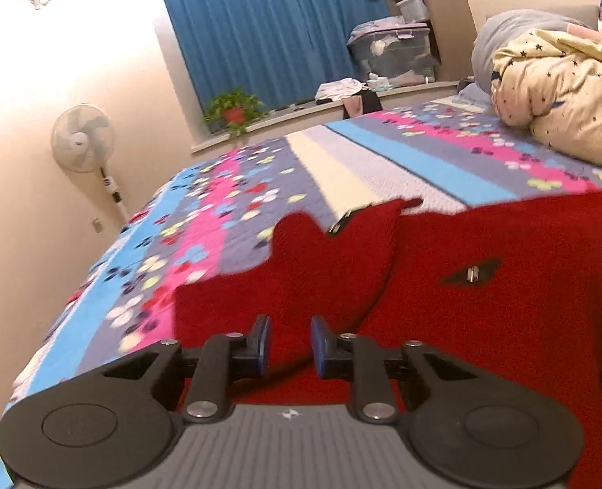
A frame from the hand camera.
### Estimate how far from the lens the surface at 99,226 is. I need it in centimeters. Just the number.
170.6

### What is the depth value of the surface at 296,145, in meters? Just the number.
1.130

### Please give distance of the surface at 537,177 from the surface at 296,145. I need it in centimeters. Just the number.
87.4

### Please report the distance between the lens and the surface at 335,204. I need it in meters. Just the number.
0.555

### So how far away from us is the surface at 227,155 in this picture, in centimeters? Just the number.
134.9

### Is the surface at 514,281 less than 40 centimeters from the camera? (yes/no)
Yes

